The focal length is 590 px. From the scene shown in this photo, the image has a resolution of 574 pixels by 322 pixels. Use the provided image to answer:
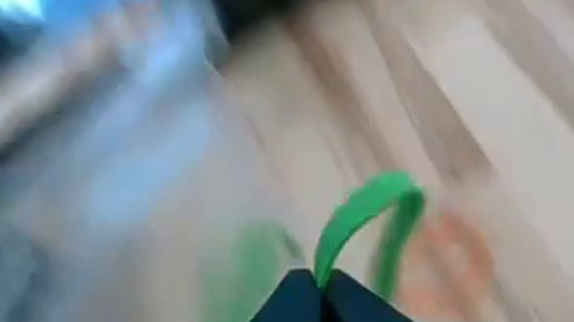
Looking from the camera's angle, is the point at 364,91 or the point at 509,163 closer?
the point at 509,163

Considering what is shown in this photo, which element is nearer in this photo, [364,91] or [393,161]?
[393,161]

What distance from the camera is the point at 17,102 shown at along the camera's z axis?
0.637 metres

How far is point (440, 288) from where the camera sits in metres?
0.324

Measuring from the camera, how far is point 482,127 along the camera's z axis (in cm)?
36.5

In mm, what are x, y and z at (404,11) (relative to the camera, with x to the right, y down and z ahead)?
(87, -111, 449)

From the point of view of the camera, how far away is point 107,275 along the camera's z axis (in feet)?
1.299

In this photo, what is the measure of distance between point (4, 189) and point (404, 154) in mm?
404

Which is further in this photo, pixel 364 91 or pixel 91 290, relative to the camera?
pixel 364 91

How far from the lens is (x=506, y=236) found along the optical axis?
1.059 feet

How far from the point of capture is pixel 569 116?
0.343 meters

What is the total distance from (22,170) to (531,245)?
0.472m

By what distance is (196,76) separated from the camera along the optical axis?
1.719 ft

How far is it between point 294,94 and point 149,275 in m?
0.176

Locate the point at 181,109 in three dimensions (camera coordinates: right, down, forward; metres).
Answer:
(-0.092, -0.044, 0.513)

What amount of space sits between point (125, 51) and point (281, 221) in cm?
28.3

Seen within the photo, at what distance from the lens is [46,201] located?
533 millimetres
